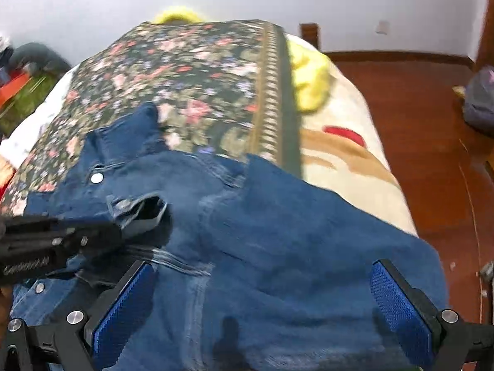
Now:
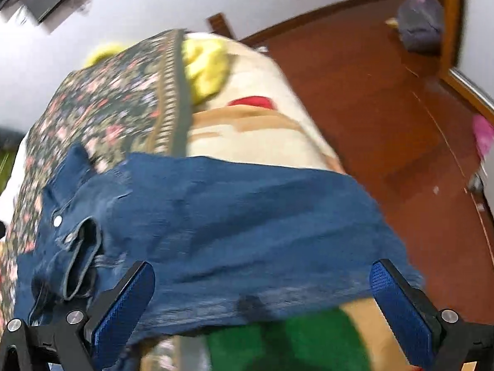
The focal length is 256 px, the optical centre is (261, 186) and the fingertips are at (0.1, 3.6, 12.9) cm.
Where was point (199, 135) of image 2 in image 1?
[312, 158]
